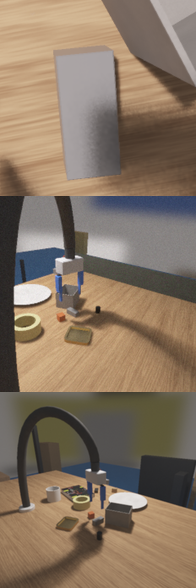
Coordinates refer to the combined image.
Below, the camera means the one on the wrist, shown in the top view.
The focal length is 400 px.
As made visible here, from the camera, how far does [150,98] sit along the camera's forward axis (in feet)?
0.677

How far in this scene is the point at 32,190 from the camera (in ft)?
0.683

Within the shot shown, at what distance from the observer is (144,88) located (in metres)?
0.205

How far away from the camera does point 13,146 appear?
0.201 meters

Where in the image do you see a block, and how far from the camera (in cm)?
(88,112), 17.8 cm
